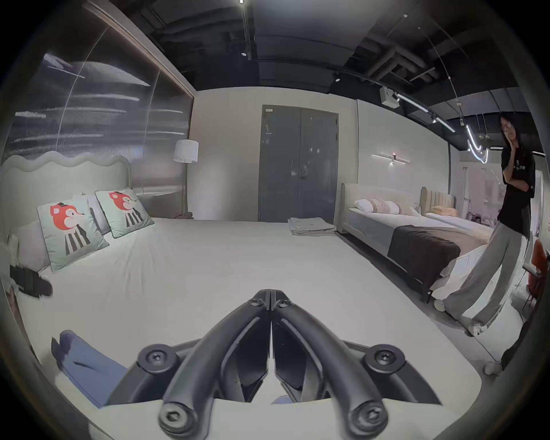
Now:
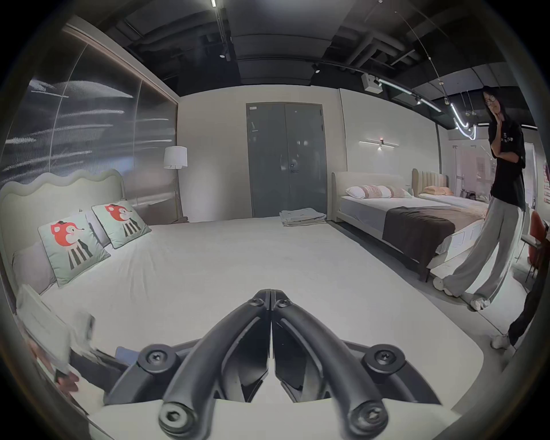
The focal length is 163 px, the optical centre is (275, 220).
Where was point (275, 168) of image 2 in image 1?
[285, 173]
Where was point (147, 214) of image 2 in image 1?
[151, 205]
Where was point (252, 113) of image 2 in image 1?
[268, 115]
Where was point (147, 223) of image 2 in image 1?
[151, 214]
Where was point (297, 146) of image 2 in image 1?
[309, 153]
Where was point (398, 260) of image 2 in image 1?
[400, 279]
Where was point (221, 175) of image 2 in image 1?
[230, 174]
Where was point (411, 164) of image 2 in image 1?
[421, 182]
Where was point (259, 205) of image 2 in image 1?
[266, 208]
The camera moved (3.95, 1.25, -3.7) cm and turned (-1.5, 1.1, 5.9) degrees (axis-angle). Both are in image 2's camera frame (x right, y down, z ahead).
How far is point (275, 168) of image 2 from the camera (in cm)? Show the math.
In image 1: (285, 173)
Lens distortion: small
Without the rotation = (285, 173) rotated by (1.5, -1.1, -5.9) degrees = (277, 168)
Disparity in x = 277 - 275 = 2 px, too small to triangulate
Estimated depth ≈ 282.2 cm
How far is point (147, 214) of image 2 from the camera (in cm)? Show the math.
In image 1: (151, 205)
Lens distortion: too large to triangulate
Estimated depth ≈ 174.4 cm
